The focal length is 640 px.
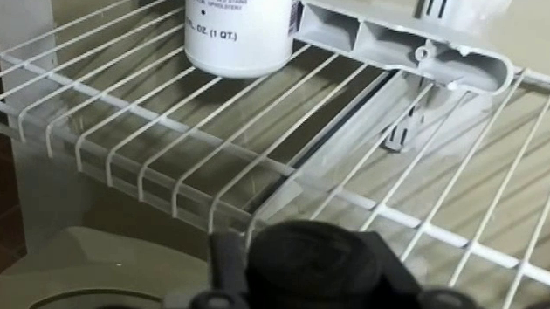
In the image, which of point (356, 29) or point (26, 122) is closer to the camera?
point (26, 122)

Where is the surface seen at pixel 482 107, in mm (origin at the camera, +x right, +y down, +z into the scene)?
(180, -40, 601)

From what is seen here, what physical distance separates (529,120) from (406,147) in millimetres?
114

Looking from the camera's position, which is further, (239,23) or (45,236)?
(45,236)

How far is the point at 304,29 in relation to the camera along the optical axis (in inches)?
21.09

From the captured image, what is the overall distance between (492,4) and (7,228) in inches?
66.25

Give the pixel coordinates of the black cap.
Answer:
(313,278)

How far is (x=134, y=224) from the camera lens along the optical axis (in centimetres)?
92.5

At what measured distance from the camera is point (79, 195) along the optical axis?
0.960 meters

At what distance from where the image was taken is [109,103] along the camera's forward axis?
423mm

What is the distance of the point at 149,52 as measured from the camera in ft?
1.615

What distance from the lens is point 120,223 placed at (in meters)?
0.940

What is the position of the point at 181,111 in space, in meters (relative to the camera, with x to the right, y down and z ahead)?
(-0.063, -0.029, 0.427)

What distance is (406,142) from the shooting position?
0.648 metres

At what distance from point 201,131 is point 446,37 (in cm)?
20.4

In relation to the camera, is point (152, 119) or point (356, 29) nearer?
point (152, 119)

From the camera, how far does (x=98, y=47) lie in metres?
0.495

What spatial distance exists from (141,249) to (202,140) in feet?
0.636
